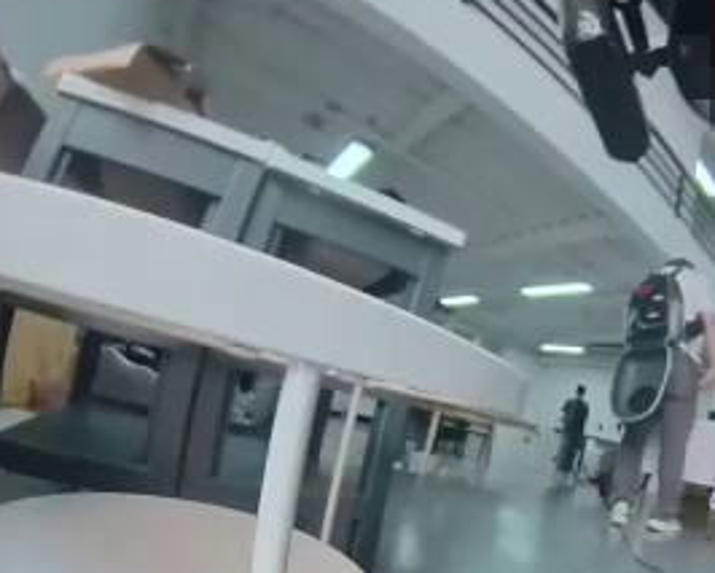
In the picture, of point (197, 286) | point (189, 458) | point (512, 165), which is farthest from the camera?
point (512, 165)

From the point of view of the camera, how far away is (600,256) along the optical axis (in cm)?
444.1

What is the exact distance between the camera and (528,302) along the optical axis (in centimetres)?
601.1

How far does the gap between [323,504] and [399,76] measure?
3.235m

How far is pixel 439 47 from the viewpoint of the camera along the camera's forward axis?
2.446 metres

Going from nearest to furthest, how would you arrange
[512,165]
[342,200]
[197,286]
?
[197,286], [342,200], [512,165]

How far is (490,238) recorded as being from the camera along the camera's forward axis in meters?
5.101

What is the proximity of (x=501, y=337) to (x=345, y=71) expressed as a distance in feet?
16.101

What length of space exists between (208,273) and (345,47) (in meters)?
3.513

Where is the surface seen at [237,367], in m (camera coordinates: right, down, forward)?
(-0.216, 0.136, 0.741)

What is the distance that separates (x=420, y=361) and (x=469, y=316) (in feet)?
22.323

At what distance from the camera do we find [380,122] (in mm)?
3832

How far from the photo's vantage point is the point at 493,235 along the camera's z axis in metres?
5.002

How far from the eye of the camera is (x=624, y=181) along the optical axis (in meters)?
3.033

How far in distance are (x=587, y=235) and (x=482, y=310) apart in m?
2.758

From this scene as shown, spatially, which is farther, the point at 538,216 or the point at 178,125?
the point at 538,216

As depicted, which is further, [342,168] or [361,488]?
[342,168]

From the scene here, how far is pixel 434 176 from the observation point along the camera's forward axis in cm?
428.7

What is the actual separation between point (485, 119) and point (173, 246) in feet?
11.729

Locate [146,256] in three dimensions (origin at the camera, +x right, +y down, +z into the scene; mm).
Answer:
(-60, -10, 120)

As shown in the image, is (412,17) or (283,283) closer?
(283,283)

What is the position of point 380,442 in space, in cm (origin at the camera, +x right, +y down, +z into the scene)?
(3.5, 31.6, 80.0)

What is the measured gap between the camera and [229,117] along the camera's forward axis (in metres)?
4.555
